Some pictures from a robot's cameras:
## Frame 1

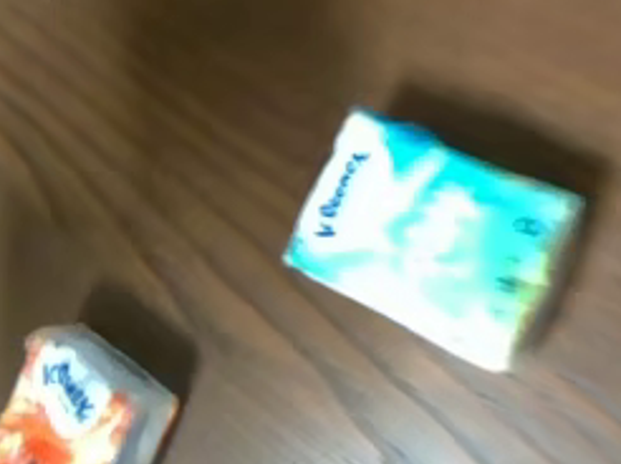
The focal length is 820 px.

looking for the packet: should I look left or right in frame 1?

Right.

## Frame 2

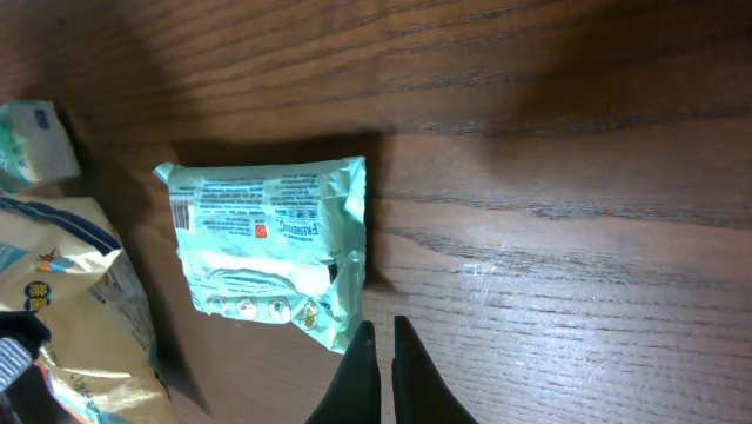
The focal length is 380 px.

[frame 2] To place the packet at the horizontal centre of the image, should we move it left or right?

Right.

